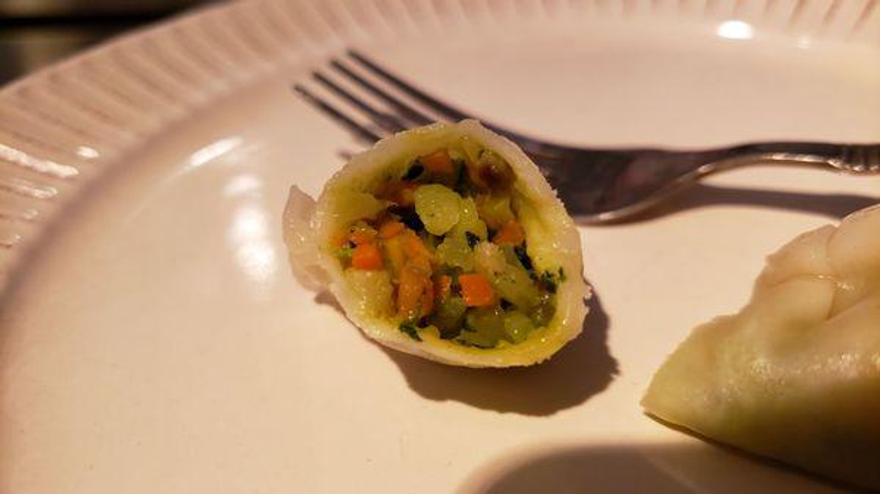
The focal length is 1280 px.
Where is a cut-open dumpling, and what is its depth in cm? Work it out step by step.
Location: (443, 249)
Edges: (291, 194), (584, 296)
Size in pixels = √((584 − 291)² + (296 − 194)²) = 310 px
Physical size ≈ 4.7 cm
Depth = focal length × physical size ÷ size in pixels = 1280 × 4.7 ÷ 310 = 19.4 cm
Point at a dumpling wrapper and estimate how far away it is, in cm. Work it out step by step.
Location: (354, 203)
Edges: (289, 203), (585, 285)
Size in pixels = √((585 − 289)² + (285 − 203)²) = 307 px
Physical size ≈ 4.6 cm
Depth = focal length × physical size ÷ size in pixels = 1280 × 4.6 ÷ 307 = 19.2 cm
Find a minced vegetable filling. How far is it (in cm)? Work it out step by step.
Location: (451, 252)
Edges: (380, 185), (530, 332)
Size in pixels = √((530 − 380)² + (332 − 185)²) = 210 px
Physical size ≈ 3.1 cm
Depth = focal length × physical size ÷ size in pixels = 1280 × 3.1 ÷ 210 = 18.9 cm
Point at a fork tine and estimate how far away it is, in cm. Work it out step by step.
Location: (456, 112)
Edges: (348, 53), (559, 156)
Size in pixels = √((559 − 348)² + (156 − 53)²) = 235 px
Physical size ≈ 4.3 cm
Depth = focal length × physical size ÷ size in pixels = 1280 × 4.3 ÷ 235 = 23.4 cm
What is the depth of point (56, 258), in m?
0.212
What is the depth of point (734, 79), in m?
0.246
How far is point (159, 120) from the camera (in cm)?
23.5
